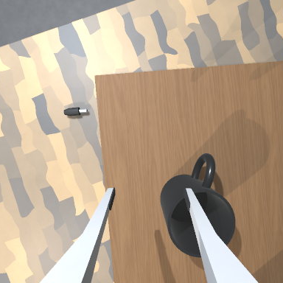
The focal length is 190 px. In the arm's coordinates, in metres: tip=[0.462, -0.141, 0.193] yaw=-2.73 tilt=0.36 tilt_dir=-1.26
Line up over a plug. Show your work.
Plug: at (74, 111)
Where the gripper would land: (146, 168)
Gap right in the picture ≈ -0.098 m
Gap up in the picture ≈ 0.080 m
Picture right, in the arm's axes = (cos(yaw), sin(yaw)) = (cos(-2.73), sin(-2.73)) = (-0.916, -0.400)
Picture up, in the arm's axes = (-sin(yaw), cos(yaw)) = (0.400, -0.916)
Move = gap right × picture right + gap up × picture up = -0.098 × (-0.916, -0.400) + 0.080 × (0.400, -0.916) = (0.122, -0.034) m
New position = tip + move = (0.462, -0.141) + (0.122, -0.034) = (0.584, -0.175) m
Distance to move = √(0.122² + (-0.034)²) = 0.127 m
Lined up already (within 0.02 m)? 0.127 ≥ 0.02, so no
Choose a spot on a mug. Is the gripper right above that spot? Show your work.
Mug: at (208, 202)
Where the gripper would land: (146, 168)
Gap right in the picture ≈ 0.088 m
Gap up in the picture ≈ -0.047 m
Picture right, in the arm's axes = (cos(yaw), sin(yaw)) = (cos(-2.73), sin(-2.73)) = (-0.916, -0.400)
Picture up, in the arm's axes = (-sin(yaw), cos(yaw)) = (0.400, -0.916)
Move = gap right × picture right + gap up × picture up = 0.088 × (-0.916, -0.400) + (-0.047) × (0.400, -0.916) = (-0.099, 0.008) m
New position = tip + move = (0.462, -0.141) + (-0.099, 0.008) = (0.363, -0.133) m
Distance to move = √((-0.099)² + 0.008²) = 0.099 m
Lined up (within 0.02 m)? 0.099 ≥ 0.02, so no
